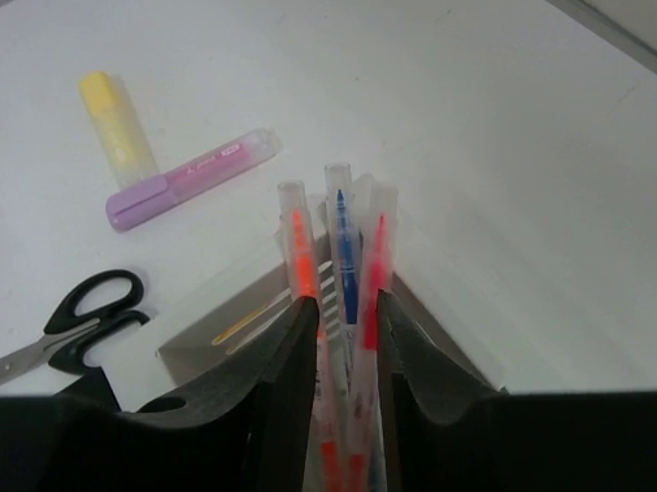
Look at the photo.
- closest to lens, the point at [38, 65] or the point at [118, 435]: The point at [118, 435].
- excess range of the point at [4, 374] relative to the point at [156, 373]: 153 mm.
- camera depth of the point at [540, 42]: 360 mm.
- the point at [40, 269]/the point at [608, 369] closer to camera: The point at [608, 369].
